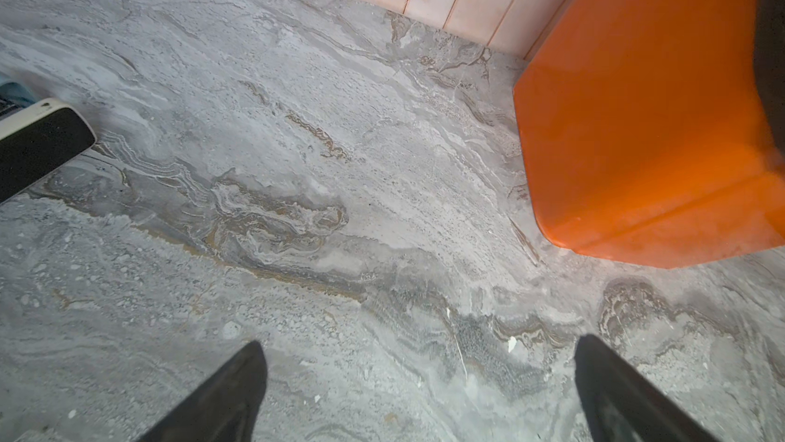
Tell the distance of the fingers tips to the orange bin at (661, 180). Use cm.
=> 22.9
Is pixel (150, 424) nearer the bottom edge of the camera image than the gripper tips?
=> yes
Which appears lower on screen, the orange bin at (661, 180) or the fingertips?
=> the fingertips
